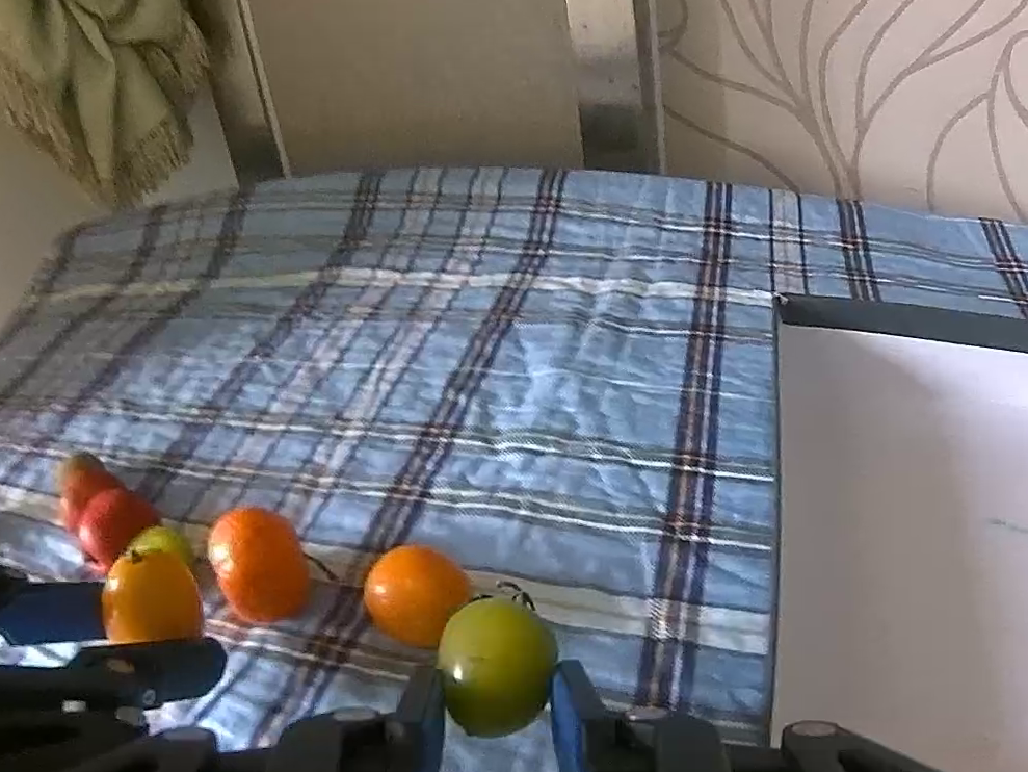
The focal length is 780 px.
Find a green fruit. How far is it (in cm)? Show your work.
Position in the image: (498, 668)
Opposite edges: (497, 598), (497, 736)
Apparent size = 736 - 598 = 138 px
Actual size ≈ 2.6 cm
Distance = focal length × actual size / apparent size = 780 × 2.6 / 138 = 14.7 cm
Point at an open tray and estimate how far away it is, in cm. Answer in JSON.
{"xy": [947, 323], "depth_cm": 28.1}
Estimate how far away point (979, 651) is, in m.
0.197
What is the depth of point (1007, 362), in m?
0.276
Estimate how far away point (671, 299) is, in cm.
38.5
